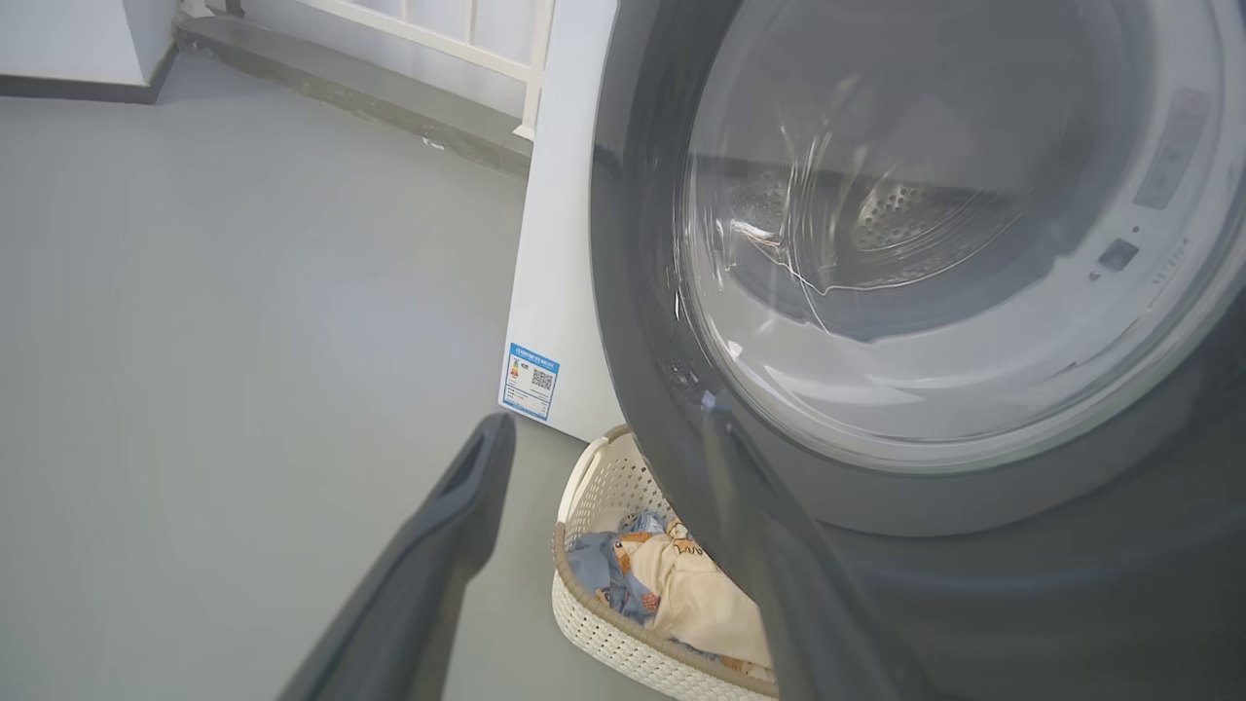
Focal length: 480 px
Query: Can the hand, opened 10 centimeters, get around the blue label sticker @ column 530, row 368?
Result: Yes.
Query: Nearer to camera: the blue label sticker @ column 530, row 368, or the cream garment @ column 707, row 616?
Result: The cream garment.
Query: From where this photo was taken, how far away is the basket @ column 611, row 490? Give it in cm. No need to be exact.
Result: Around 55 centimeters.
